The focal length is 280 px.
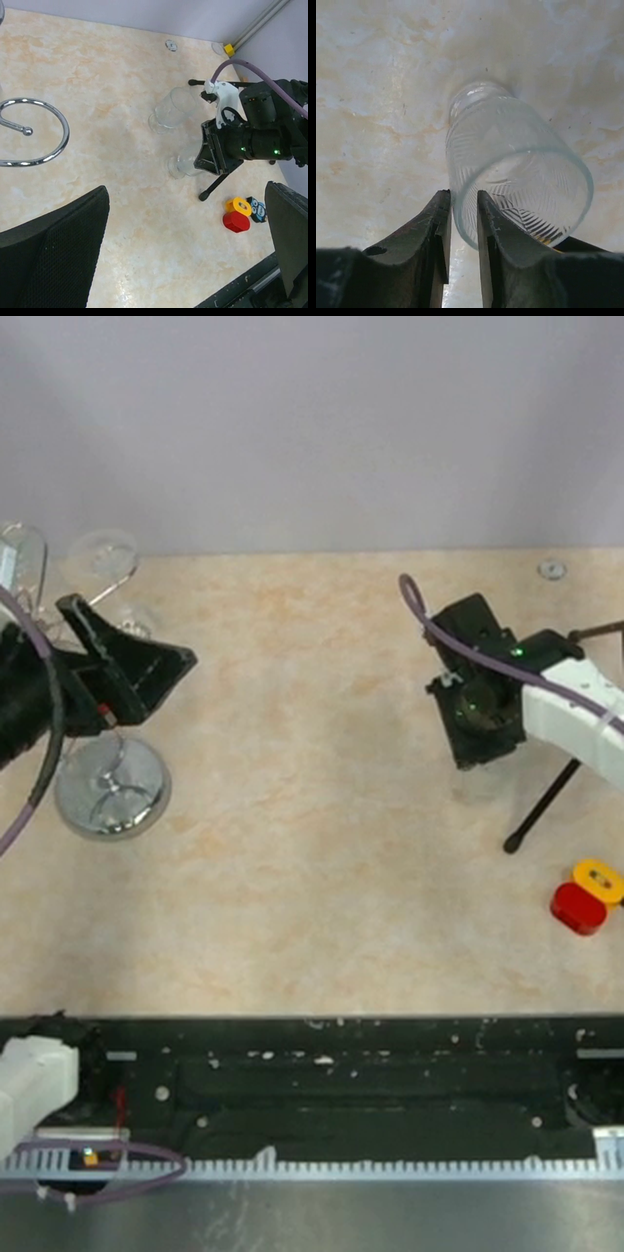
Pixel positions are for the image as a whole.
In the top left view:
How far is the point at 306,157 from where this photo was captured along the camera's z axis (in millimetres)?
349

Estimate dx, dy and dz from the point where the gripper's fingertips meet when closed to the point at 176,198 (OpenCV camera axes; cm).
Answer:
(3.2, 8.2, 48.2)

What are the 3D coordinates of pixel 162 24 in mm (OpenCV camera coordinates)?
(27, -378, 807)

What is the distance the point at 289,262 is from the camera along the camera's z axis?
10.9 cm

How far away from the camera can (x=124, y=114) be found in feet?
2.148

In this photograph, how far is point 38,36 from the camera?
0.625 metres

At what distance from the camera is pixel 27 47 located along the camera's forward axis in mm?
605

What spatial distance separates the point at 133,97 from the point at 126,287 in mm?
419

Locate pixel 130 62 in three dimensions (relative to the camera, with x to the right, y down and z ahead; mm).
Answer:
(-58, -235, 727)

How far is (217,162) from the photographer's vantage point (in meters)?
0.483

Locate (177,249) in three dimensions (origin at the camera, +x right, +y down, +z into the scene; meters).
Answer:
(0.050, 0.201, 0.580)

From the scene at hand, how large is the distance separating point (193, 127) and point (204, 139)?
0.256 metres

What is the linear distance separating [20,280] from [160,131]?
614 mm

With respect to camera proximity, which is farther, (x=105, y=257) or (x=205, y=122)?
(x=105, y=257)

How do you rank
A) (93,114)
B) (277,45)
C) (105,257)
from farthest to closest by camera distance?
(277,45)
(93,114)
(105,257)

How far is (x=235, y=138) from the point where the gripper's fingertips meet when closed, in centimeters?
31.8

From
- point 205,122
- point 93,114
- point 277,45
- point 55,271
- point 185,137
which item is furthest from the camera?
point 277,45

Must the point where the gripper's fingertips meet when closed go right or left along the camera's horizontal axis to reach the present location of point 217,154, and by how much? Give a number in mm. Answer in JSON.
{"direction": "right", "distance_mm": 90}

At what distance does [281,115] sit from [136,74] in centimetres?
45.1

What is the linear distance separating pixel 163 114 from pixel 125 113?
8.7 centimetres

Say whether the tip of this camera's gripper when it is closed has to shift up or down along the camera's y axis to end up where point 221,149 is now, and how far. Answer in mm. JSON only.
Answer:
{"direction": "up", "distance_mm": 28}

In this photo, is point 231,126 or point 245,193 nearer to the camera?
point 231,126

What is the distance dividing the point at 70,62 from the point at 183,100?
10.32 inches

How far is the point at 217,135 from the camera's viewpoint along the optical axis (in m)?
0.455

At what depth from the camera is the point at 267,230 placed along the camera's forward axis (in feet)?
2.388

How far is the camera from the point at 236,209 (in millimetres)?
662

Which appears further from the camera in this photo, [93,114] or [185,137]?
[185,137]
